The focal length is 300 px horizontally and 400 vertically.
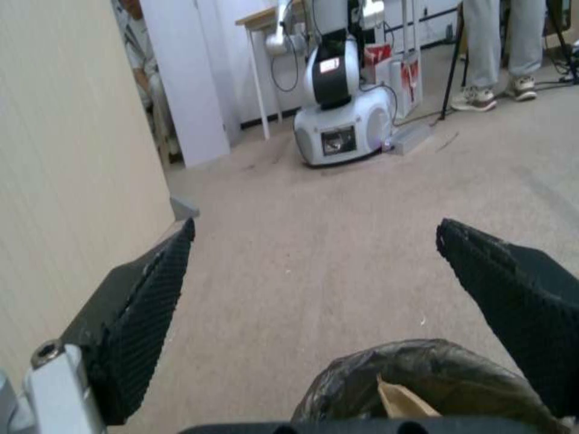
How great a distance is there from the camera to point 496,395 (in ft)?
0.822

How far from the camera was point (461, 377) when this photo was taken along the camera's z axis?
10.40 inches
